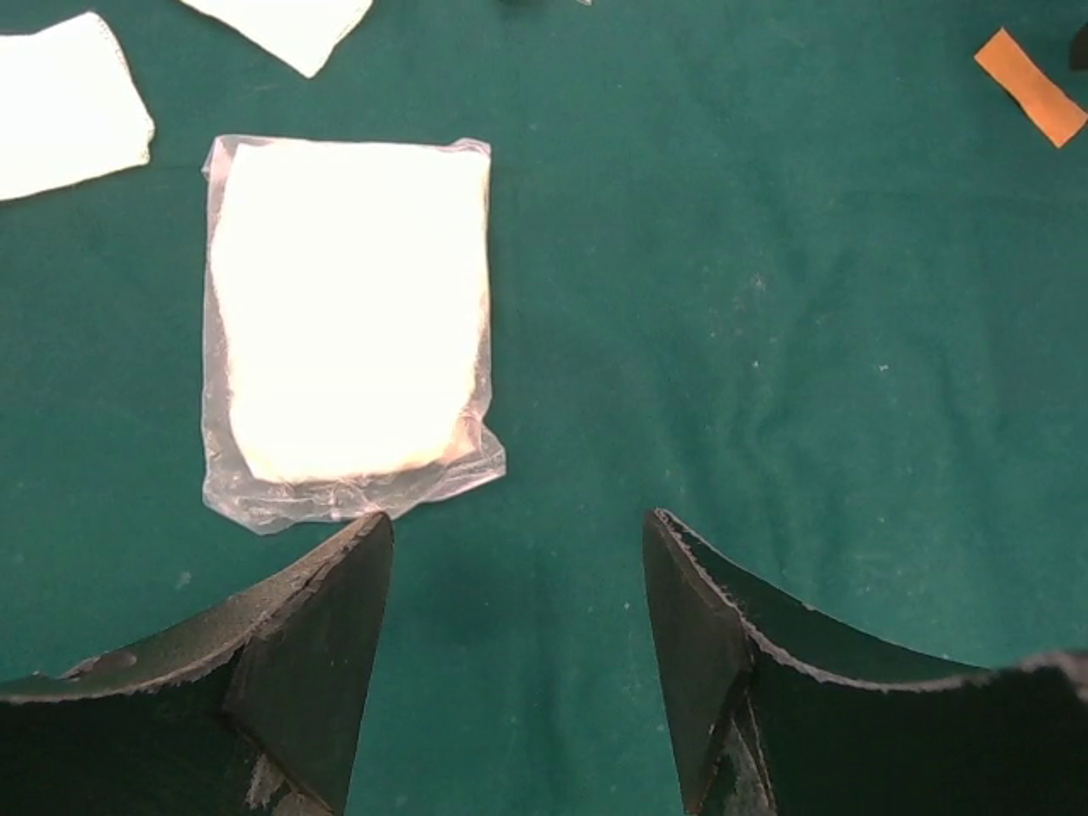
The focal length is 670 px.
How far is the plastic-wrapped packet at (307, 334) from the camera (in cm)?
20.3
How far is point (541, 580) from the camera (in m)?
0.220
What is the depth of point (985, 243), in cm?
27.6
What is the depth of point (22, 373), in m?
0.195
